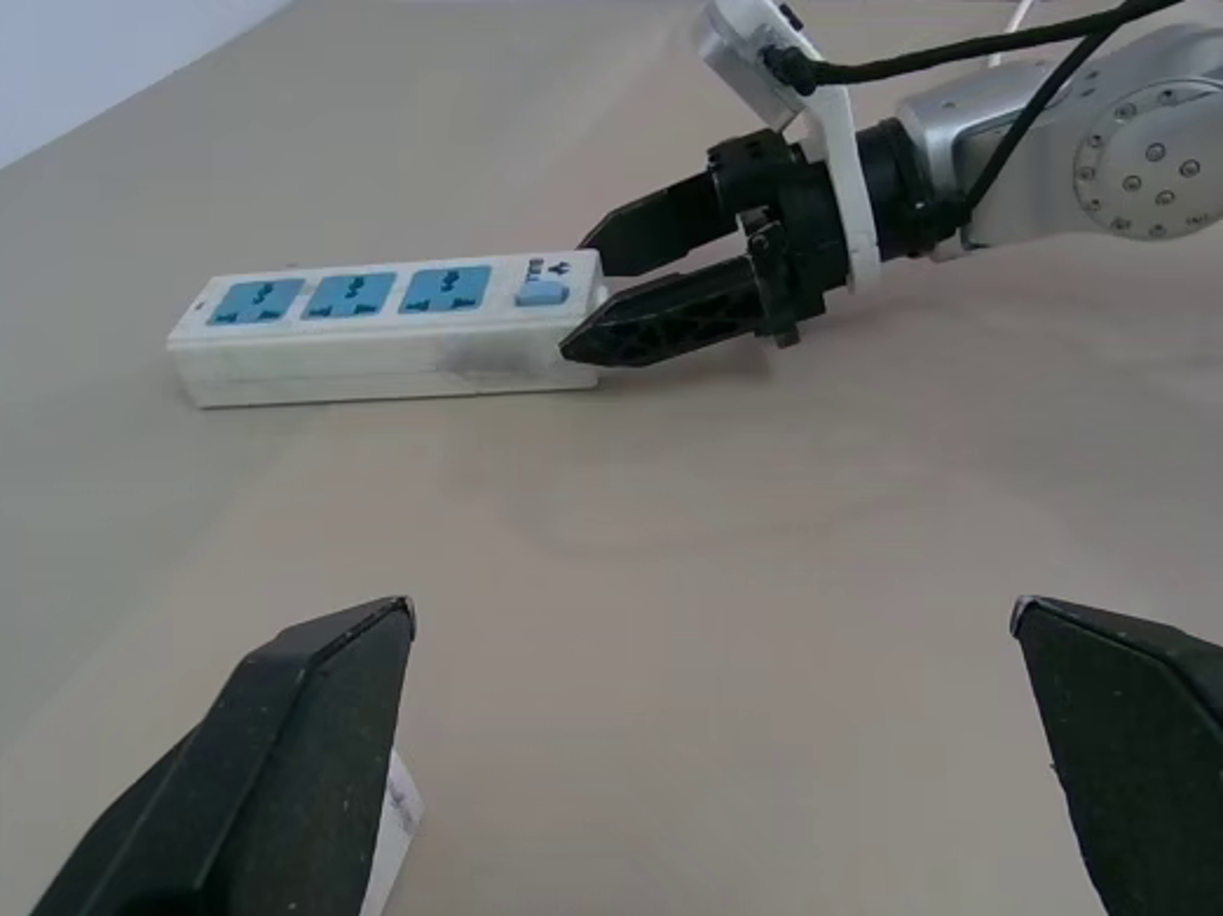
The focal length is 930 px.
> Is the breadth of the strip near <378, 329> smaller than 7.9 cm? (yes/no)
Yes
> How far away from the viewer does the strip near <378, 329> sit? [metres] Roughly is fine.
About 0.35 m from the camera.
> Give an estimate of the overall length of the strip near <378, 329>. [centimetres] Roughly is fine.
About 16 cm.
